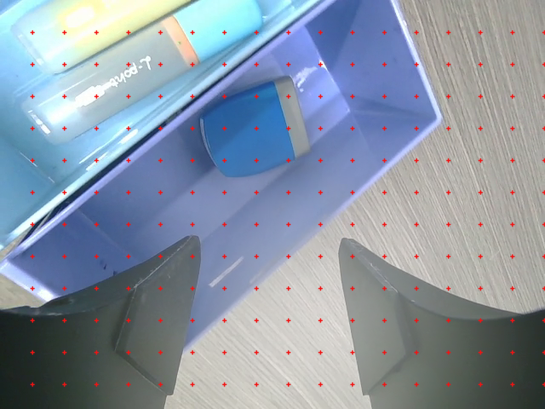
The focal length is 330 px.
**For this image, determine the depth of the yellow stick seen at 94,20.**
That's 14.1 centimeters.

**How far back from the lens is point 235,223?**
Roughly 19.4 centimeters from the viewpoint.

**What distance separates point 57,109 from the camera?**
It's about 14.9 centimeters away.

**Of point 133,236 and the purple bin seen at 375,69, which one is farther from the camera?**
Point 133,236 is the farther one.

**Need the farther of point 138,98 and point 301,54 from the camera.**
Point 301,54 is the farther one.

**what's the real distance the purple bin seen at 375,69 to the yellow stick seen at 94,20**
I get 12.8 centimeters.

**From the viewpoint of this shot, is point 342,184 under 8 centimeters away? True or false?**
False

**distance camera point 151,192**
18.6 centimeters, roughly.

